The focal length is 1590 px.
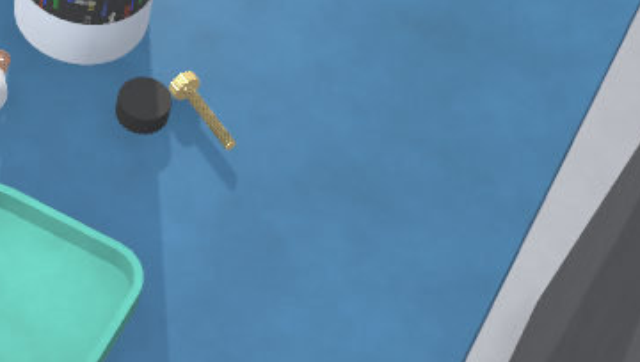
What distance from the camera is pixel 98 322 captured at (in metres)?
0.898

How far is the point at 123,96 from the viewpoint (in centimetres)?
97.5

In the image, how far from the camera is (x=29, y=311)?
892 millimetres

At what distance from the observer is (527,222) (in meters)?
1.007

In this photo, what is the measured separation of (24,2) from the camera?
98.2cm
